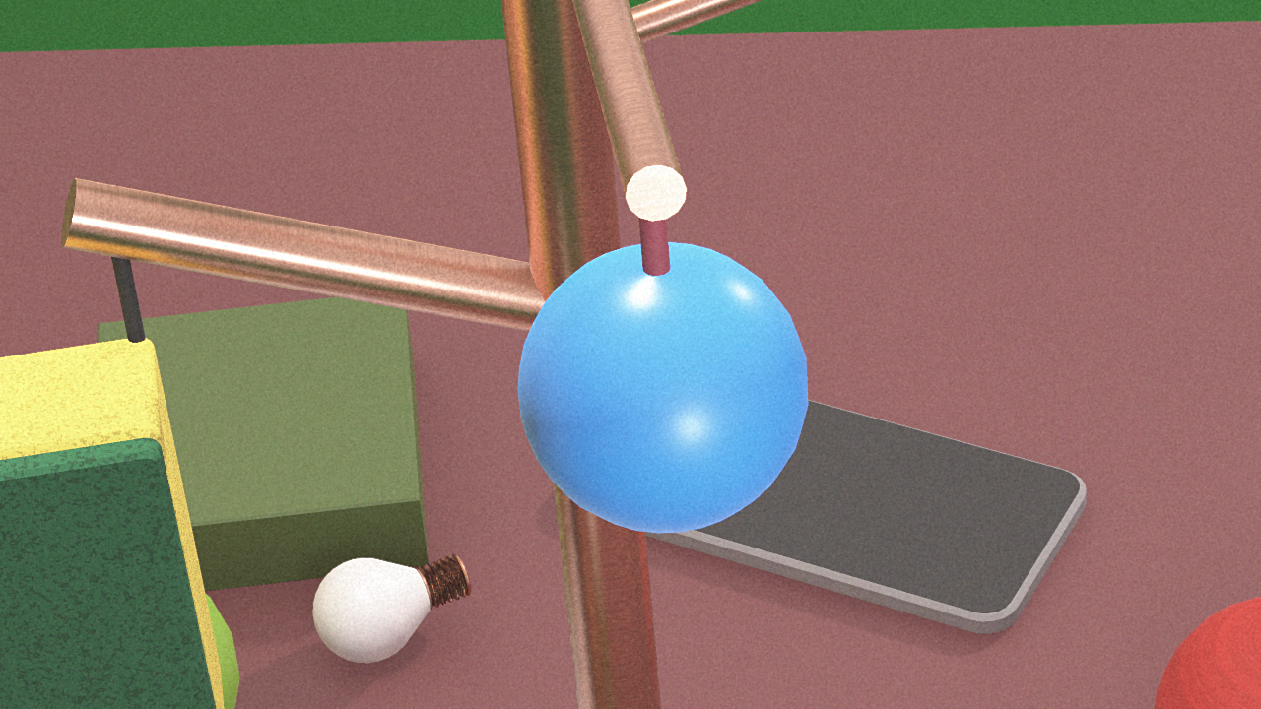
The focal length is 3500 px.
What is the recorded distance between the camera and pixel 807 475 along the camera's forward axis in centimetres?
110.8

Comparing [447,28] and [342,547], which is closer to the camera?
[342,547]

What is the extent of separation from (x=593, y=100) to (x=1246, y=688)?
0.356 m

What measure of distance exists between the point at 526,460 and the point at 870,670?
0.490ft

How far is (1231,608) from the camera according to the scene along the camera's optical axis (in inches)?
38.20

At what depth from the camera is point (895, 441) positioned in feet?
3.667

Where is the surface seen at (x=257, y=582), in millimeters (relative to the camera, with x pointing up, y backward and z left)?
(-71, -1096, 117)

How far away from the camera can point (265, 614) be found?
3.564 ft

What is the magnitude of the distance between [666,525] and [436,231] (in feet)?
2.523

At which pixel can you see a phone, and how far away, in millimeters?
(903, 521), 1088 millimeters

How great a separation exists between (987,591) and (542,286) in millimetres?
401

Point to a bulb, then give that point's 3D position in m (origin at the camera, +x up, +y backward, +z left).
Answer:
(382, 604), at (-0.075, -1.047, 0.074)

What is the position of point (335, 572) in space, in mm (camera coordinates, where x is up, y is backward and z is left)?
(-66, -1056, 89)

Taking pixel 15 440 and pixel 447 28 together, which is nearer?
pixel 15 440

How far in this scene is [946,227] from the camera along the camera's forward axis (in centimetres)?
121.7

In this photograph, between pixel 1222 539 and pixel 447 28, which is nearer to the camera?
pixel 1222 539

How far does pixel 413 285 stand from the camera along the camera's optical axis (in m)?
0.684

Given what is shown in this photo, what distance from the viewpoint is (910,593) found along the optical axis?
1.062 meters

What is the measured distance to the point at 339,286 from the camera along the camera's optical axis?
68.1 cm
